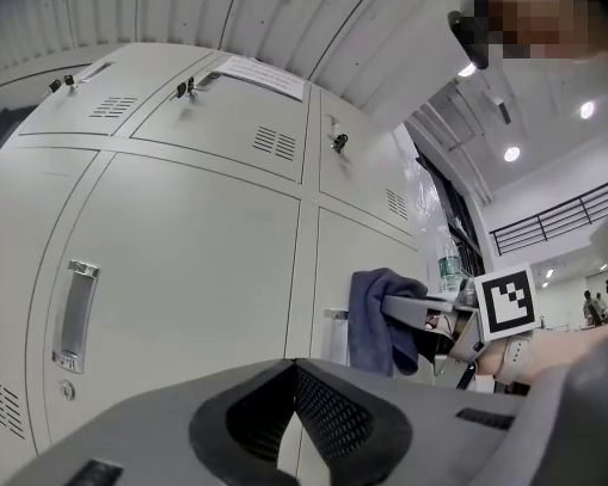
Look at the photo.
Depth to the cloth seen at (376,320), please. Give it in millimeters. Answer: 214 millimeters
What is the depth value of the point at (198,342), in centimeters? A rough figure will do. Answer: 14 centimeters
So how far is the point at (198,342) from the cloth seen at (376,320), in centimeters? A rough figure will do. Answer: 21 centimeters
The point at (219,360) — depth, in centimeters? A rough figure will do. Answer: 14 centimeters
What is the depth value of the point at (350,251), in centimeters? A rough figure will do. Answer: 27 centimeters
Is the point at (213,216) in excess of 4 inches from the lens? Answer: yes
